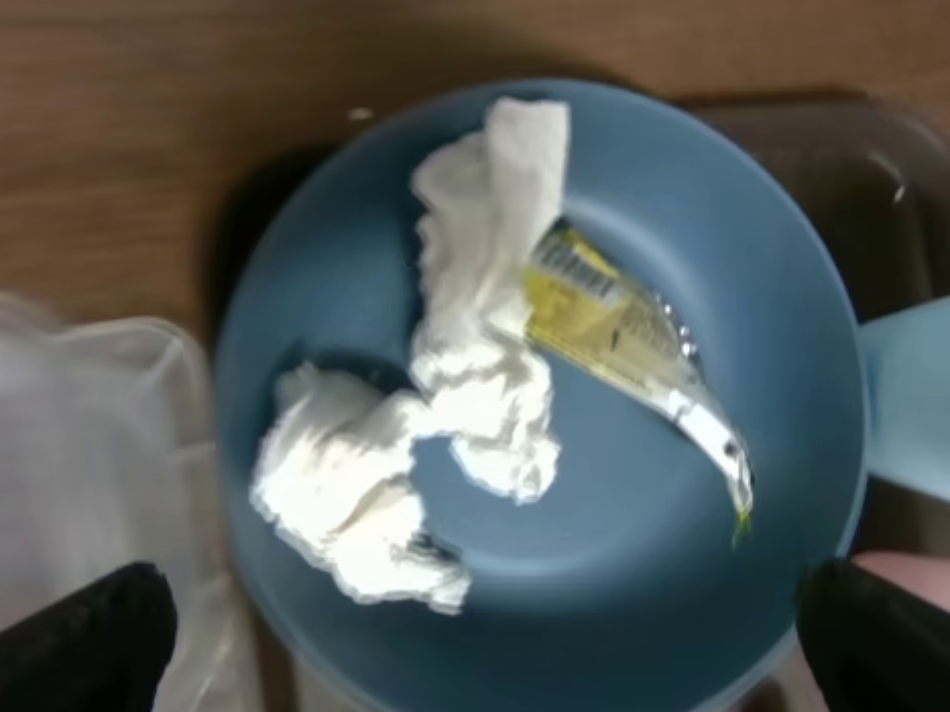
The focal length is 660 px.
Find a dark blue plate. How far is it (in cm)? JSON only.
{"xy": [639, 503], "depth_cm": 24.6}
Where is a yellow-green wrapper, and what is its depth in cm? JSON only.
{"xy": [619, 330], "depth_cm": 20.9}
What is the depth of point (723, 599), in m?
0.220
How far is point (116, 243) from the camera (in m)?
0.225
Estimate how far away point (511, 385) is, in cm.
19.6
